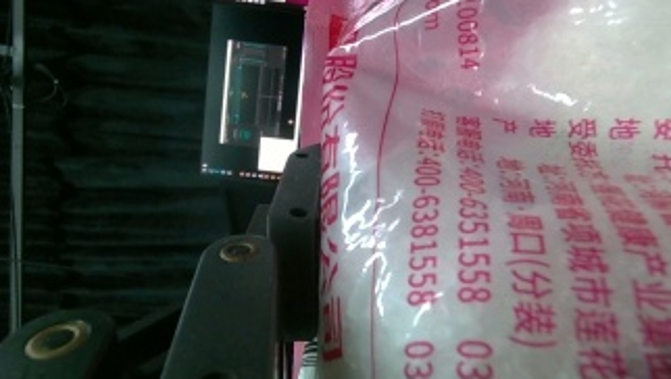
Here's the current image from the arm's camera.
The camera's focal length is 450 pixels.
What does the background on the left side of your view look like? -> It is dark, with what looks like black, curtain-like folds.
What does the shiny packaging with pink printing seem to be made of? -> Clear plastic film
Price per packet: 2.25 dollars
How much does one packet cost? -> 2.25 dollars
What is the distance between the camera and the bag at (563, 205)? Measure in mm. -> 78 mm
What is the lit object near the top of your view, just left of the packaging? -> It is a computer screen, turned sideways in the picture.
